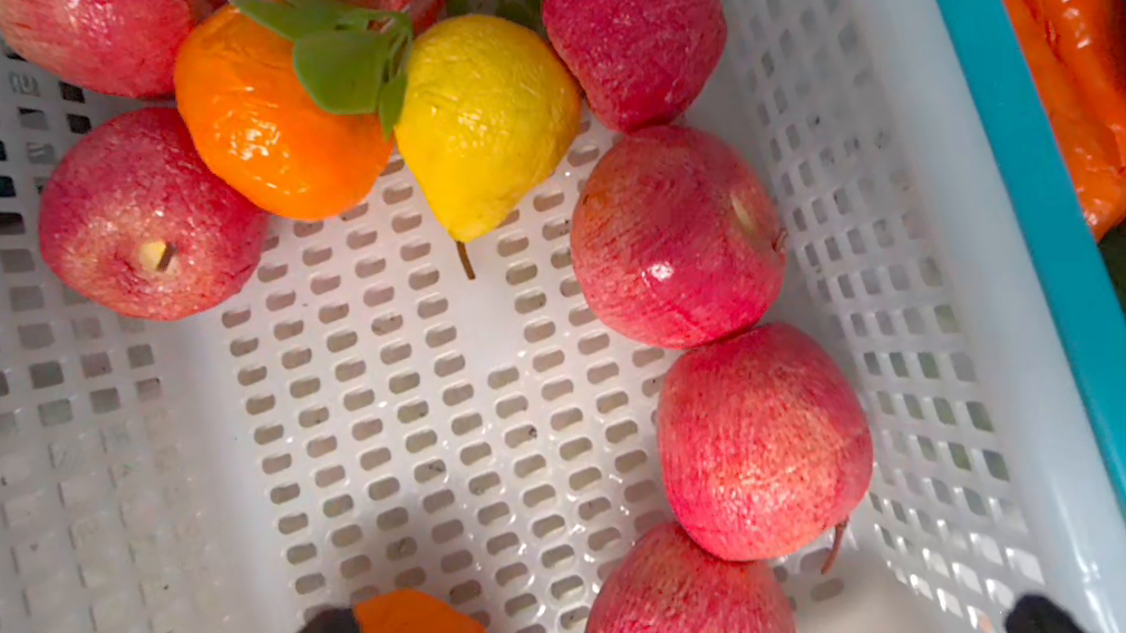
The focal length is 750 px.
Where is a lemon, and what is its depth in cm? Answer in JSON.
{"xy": [487, 127], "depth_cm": 20.7}
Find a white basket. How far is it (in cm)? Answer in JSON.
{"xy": [34, 503], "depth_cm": 19.5}
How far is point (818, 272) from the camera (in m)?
0.221
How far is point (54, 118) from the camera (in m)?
0.234
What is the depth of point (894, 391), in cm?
19.9
